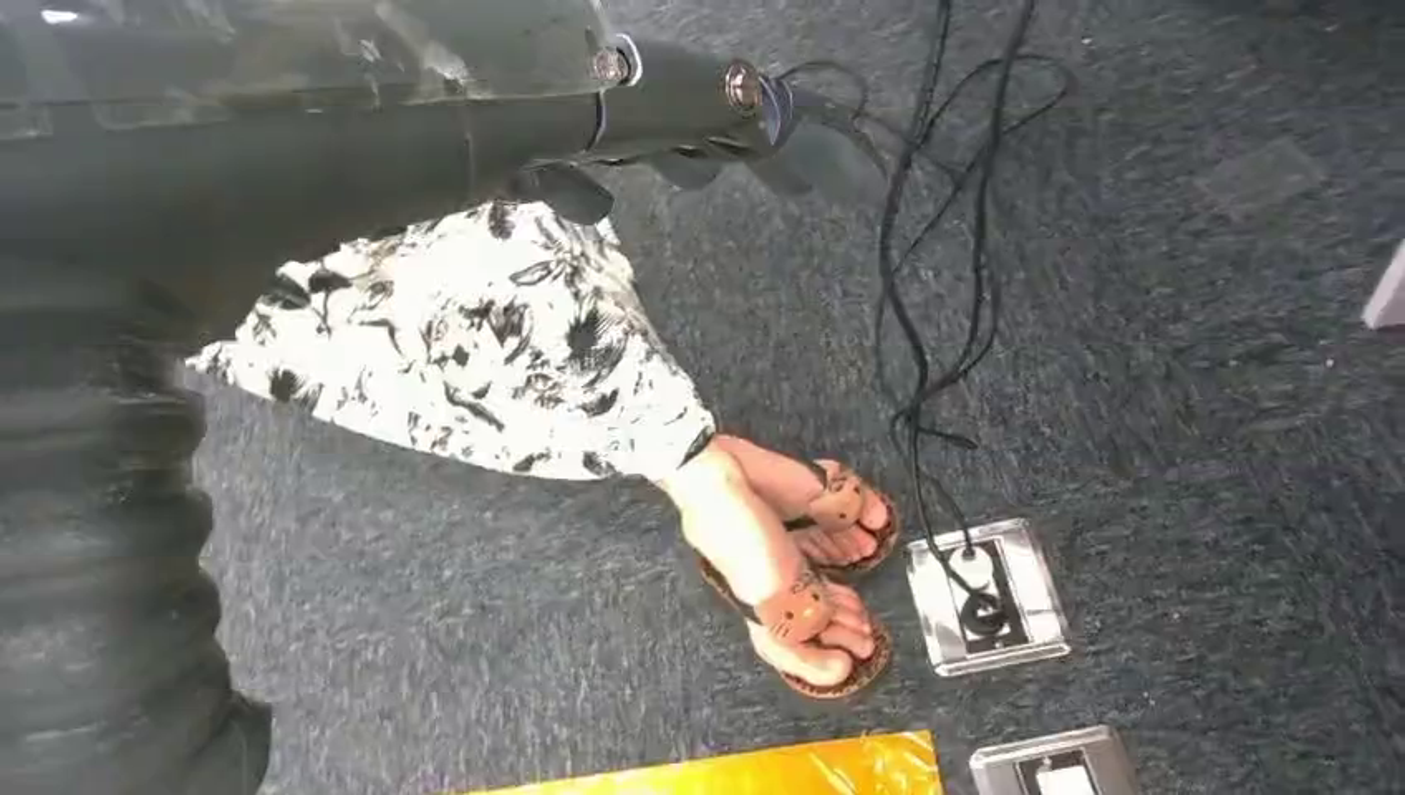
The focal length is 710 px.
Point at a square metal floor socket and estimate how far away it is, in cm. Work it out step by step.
Position in the image: (1076, 762)
Edges: (971, 760), (1127, 760)
Apparent span = 1127 - 971 = 156 px
Physical span ~ 12.2 cm
Depth = focal length * physical span / apparent span = 710 * 12.2 / 156 = 55.5 cm
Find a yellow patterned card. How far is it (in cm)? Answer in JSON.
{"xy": [880, 762], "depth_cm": 62.2}
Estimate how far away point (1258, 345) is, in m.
0.651
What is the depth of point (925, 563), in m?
0.669
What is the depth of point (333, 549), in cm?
87.4
